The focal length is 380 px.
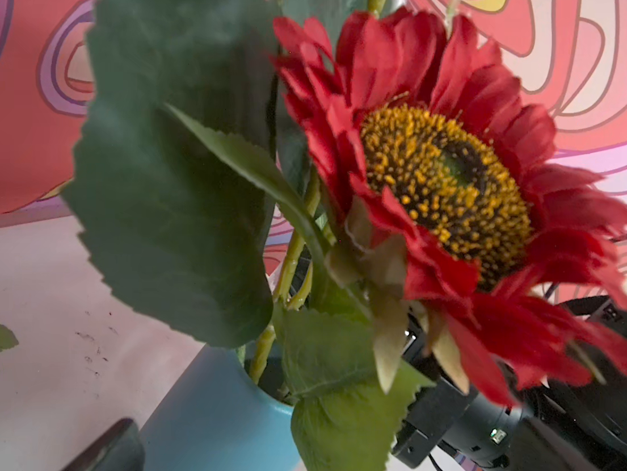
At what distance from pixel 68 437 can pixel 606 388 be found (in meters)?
0.38

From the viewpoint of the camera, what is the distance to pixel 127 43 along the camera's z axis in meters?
0.07

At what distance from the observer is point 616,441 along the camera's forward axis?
19.4cm

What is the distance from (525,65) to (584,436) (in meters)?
0.46

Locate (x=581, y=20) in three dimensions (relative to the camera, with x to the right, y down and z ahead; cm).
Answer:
(34.3, -25.6, 46.6)

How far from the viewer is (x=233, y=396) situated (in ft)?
0.59

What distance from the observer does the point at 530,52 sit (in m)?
0.49

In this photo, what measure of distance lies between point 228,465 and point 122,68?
17.8 centimetres

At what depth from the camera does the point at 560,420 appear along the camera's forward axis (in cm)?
20.9

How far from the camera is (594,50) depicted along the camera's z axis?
46.6 cm

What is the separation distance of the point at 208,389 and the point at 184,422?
2.5 centimetres

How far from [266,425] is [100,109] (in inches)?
5.94

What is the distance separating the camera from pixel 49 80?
40.9 centimetres

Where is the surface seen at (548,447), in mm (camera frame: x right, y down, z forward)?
(50, 42, 80)

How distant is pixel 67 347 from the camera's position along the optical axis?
370 millimetres

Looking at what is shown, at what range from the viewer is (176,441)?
19.8cm

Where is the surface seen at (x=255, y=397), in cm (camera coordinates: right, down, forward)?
(-2.6, 6.9, 17.6)

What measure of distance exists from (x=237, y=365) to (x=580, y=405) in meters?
0.18
